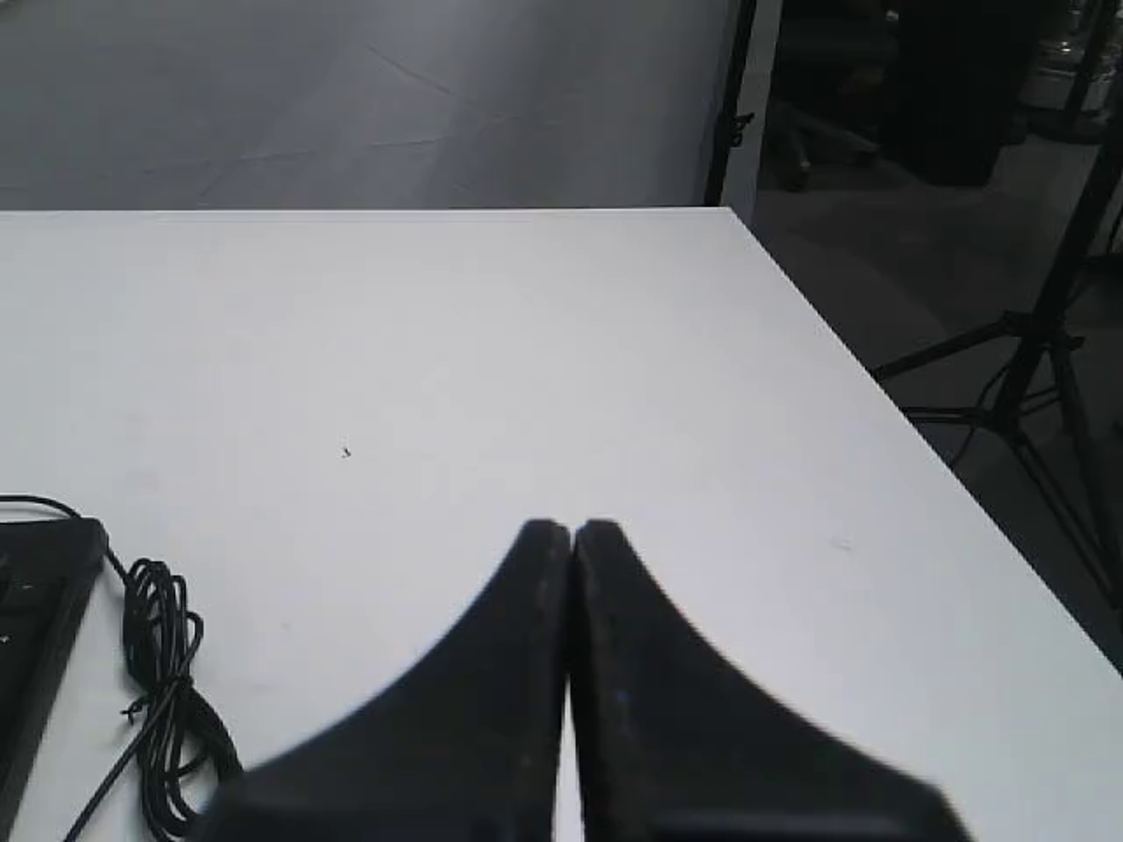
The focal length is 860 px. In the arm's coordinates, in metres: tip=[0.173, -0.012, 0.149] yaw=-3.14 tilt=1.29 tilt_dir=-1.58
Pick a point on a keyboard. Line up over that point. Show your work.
Keyboard: pixel (48, 556)
Where the gripper would land: below the picture
Error right in the picture ≈ -0.191 m
Error up in the picture ≈ 0.158 m
Picture right, in the arm's axes = (cos(yaw), sin(yaw)) = (cos(-3.14), sin(-3.14)) = (-1.000, -0.002)
Picture up, in the arm's axes = (-sin(yaw), cos(yaw)) = (0.002, -1.000)
Move = error right × picture right + error up × picture up = -0.191 × (-1.000, -0.002) + 0.158 × (0.002, -1.000) = (0.191, -0.158) m
Target = tip + move = (0.173, -0.012) + (0.191, -0.158) = (0.364, -0.170) m
Length of the move = √(0.191² + (-0.158)²) = 0.248 m
Already lined up (within 0.02 m)? 0.248 ≥ 0.02, so no
